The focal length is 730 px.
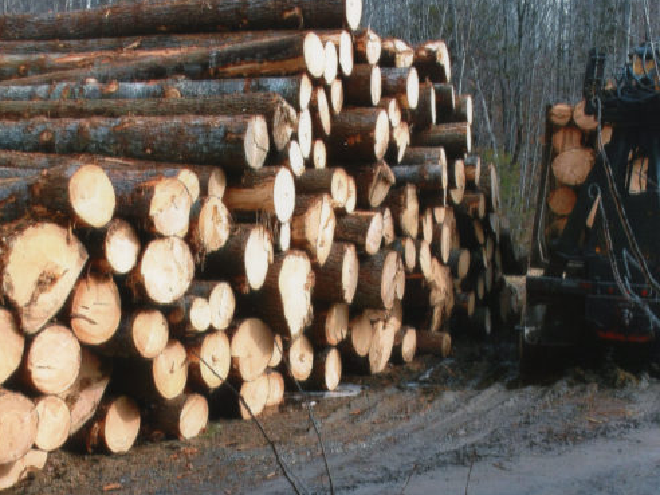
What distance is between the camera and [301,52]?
5749 mm

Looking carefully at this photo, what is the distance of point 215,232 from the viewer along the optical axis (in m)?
4.72

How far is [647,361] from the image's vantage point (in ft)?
21.6

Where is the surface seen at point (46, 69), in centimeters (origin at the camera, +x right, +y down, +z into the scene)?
(-281, -177, 732)

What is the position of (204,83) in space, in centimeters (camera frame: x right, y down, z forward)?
(-100, -130, 587)

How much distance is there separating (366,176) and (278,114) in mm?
1420

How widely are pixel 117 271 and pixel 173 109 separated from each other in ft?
6.15

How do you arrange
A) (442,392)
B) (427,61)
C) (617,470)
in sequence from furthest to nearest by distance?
1. (427,61)
2. (442,392)
3. (617,470)

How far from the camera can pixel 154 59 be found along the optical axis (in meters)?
6.48

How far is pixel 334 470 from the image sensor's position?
4185 mm

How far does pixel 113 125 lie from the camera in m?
5.17

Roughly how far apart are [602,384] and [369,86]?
326 centimetres

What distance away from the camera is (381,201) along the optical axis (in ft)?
22.2

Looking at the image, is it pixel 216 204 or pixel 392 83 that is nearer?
pixel 216 204

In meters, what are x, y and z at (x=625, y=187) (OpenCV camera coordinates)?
(2.62, -0.53, 6.50)

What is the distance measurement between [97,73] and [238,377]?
10.7ft

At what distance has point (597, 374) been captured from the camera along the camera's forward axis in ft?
20.6

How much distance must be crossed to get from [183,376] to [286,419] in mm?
961

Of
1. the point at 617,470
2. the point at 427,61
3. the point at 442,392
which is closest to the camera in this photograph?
the point at 617,470

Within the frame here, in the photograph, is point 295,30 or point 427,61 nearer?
point 295,30

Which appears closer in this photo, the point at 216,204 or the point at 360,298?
the point at 216,204

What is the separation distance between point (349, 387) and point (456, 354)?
1.95m

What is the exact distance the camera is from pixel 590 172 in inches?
266
